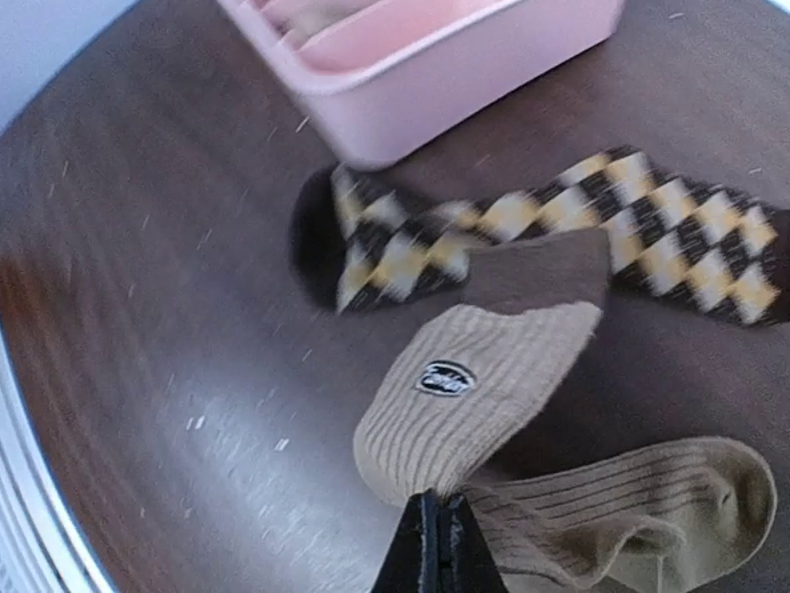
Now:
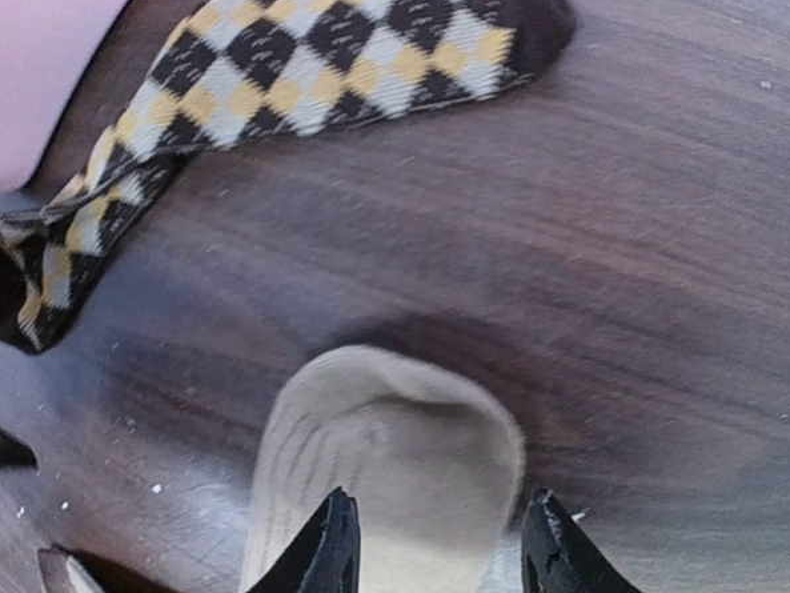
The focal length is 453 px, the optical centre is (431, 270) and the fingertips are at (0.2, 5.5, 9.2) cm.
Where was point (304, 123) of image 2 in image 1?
[658, 285]
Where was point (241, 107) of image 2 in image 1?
[624, 252]
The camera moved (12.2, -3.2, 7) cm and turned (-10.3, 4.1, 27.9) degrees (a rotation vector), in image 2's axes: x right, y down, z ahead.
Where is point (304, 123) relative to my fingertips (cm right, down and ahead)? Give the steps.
In image 1: (658, 285)
Lens distortion: too large to triangulate
Depth ≈ 13.8 cm
Right of the camera ≈ -4.1 cm
Down from the camera ≈ -4.8 cm
Offset = (right, down, depth) - fingertips = (-4.1, -4.8, 13.8) - (0.2, 5.5, 9.2) = (-4.3, -10.3, 4.6) cm
Between the fingers? no
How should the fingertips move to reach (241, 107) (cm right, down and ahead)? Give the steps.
In image 1: (624, 252)
Lens distortion: too large to triangulate
Depth ≈ 13.6 cm
Right of the camera ≈ -6.4 cm
Down from the camera ≈ -5.5 cm
Offset = (right, down, depth) - fingertips = (-6.4, -5.5, 13.6) - (0.2, 5.5, 9.2) = (-6.6, -11.0, 4.4) cm
Between the fingers? no
